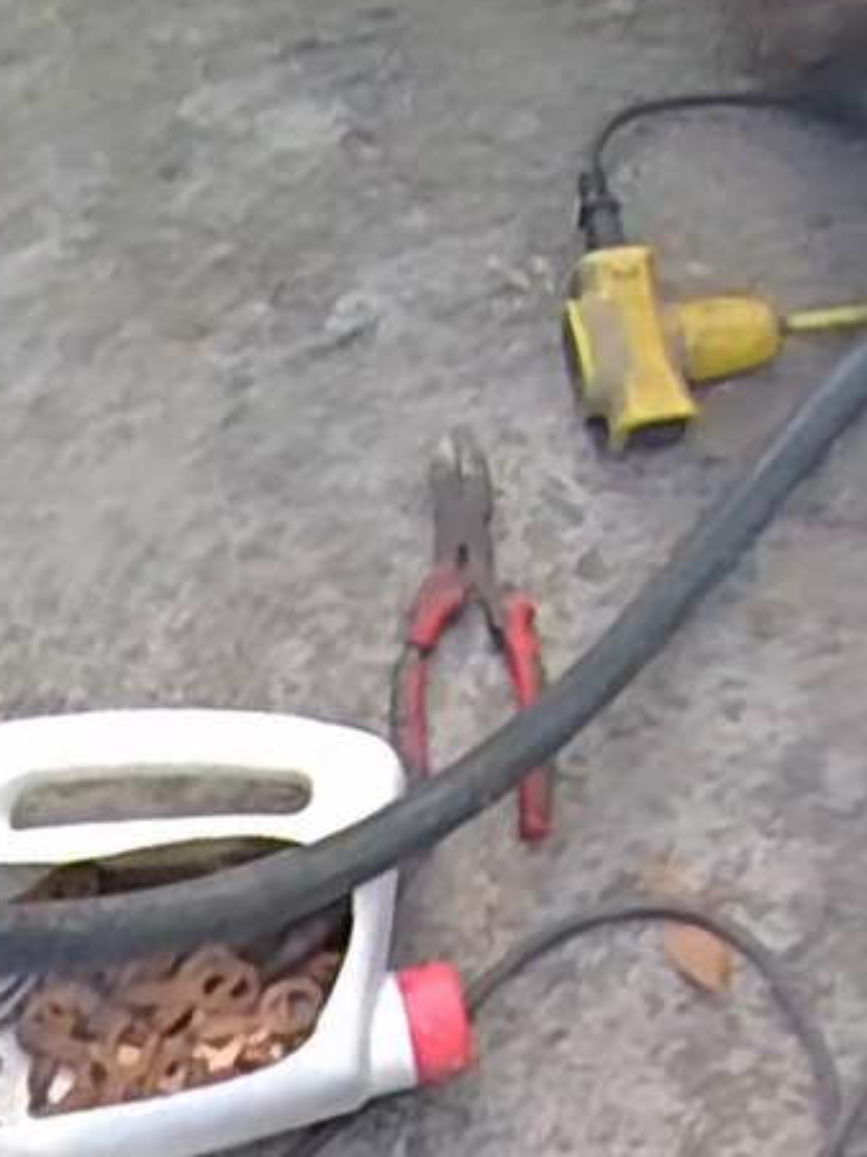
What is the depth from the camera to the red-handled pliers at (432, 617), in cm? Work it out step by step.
Edges: (490, 473), (521, 839)
Actual span across the view: about 15.4 cm
Span in the image = sqrt((521 - 490)^2 + (839 - 473)^2) = 367 px
Focal length: about 1870 px
Distance from the camera = focal length * actual span / span in the image = 1870 * 15.4 / 367 = 78.5 cm
